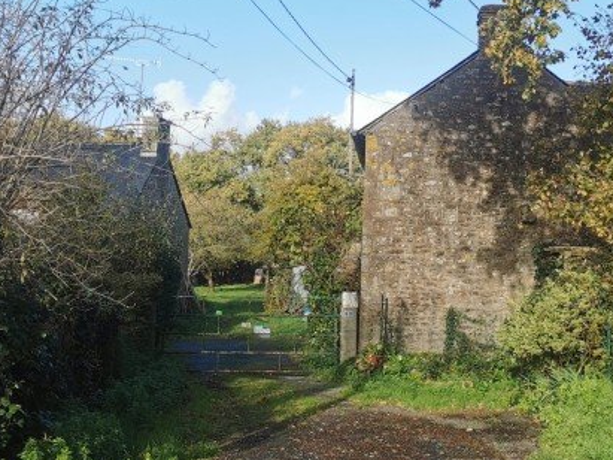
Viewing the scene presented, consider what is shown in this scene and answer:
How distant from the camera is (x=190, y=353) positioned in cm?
1982

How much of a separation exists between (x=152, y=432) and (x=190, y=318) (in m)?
19.6

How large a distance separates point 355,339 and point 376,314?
0.72 m

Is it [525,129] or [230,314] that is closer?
[525,129]

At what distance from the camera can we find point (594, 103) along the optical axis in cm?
1418

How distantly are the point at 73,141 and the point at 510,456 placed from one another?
6.53m

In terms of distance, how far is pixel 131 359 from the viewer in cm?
1700

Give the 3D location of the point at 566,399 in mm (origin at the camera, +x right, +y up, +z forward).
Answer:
(3898, -2558, 12572)

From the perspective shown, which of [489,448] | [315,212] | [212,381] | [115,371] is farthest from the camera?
[315,212]

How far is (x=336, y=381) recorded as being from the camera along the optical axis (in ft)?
58.5

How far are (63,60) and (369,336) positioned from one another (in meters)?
10.7

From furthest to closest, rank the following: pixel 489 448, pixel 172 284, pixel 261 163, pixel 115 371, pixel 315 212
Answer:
pixel 261 163 > pixel 315 212 > pixel 172 284 > pixel 115 371 > pixel 489 448

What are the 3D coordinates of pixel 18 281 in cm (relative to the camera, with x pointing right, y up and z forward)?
(-282, -51, 900)

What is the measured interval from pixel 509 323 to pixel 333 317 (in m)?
5.04

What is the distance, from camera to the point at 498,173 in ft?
59.7

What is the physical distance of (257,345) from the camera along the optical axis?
23.9m

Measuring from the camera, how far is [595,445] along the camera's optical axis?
9.50 meters

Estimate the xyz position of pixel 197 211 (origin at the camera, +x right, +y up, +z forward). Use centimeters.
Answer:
(-584, 102, 4815)

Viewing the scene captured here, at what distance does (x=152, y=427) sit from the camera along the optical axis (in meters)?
12.3

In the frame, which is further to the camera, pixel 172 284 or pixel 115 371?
pixel 172 284

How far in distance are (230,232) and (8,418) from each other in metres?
39.5

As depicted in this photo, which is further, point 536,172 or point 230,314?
point 230,314

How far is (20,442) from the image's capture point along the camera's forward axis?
886 cm
